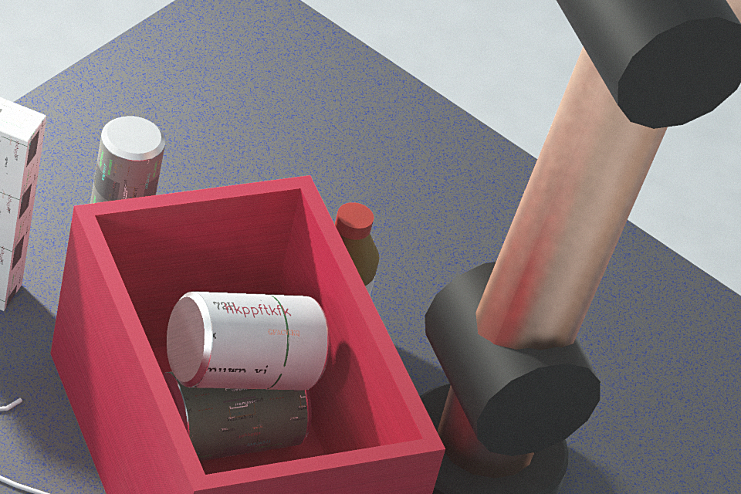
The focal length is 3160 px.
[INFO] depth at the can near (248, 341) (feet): 8.0
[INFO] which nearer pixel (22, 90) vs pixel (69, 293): pixel (69, 293)
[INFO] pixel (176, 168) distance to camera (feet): 9.1
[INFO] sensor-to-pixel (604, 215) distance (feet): 7.7
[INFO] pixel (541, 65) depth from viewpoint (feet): 14.2
